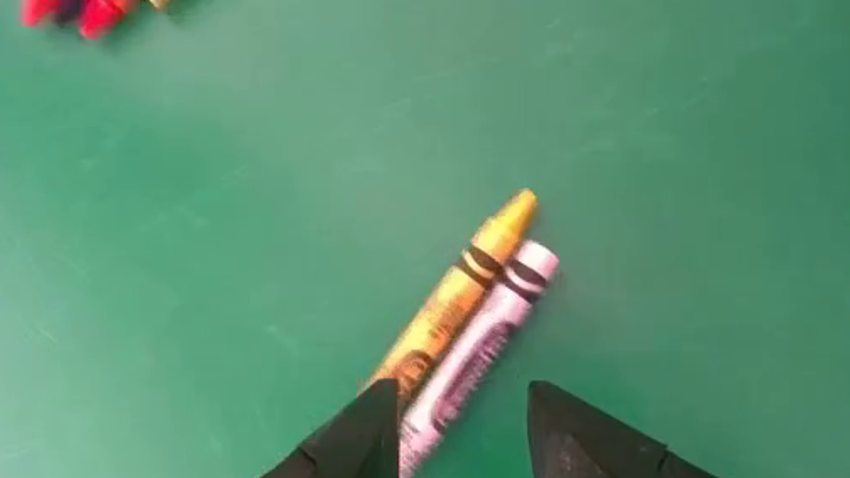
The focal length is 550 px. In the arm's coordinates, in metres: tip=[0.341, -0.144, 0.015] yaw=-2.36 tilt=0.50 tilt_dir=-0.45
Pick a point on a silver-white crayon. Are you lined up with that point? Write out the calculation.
Silver-white crayon: at (499, 318)
Spot straight below the gripper: (472, 401)
Offset right in the picture ≈ 0.006 m
Offset up in the picture ≈ 0.018 m
Picture right, in the arm's axes = (cos(yaw), sin(yaw)) = (cos(-2.36), sin(-2.36)) = (-0.710, -0.704)
Picture up, in the arm's axes = (-sin(yaw), cos(yaw)) = (0.704, -0.710)
Move = offset right · picture right + offset up · picture up = 0.006 · (-0.710, -0.704) + 0.018 · (0.704, -0.710) = (0.008, -0.017) m
Target = tip + move = (0.341, -0.144) + (0.008, -0.017) = (0.349, -0.161) m
Length of the move = √(0.008² + (-0.017)²) = 0.019 m
Lined up (within 0.02 m)? 0.019 < 0.02, so yes
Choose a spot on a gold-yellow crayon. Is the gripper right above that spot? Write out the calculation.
Gold-yellow crayon: at (457, 294)
Spot straight below the gripper: (472, 401)
Offset right in the picture ≈ -0.004 m
Offset up in the picture ≈ 0.023 m
Picture right, in the arm's axes = (cos(yaw), sin(yaw)) = (cos(-2.36), sin(-2.36)) = (-0.710, -0.704)
Picture up, in the arm's axes = (-sin(yaw), cos(yaw)) = (0.704, -0.710)
Move = offset right · picture right + offset up · picture up = -0.004 · (-0.710, -0.704) + 0.023 · (0.704, -0.710) = (0.019, -0.014) m
Target = tip + move = (0.341, -0.144) + (0.019, -0.014) = (0.360, -0.158) m
Length of the move = √(0.019² + (-0.014)²) = 0.024 m
Lined up (within 0.02 m)? 0.024 ≥ 0.02, so no
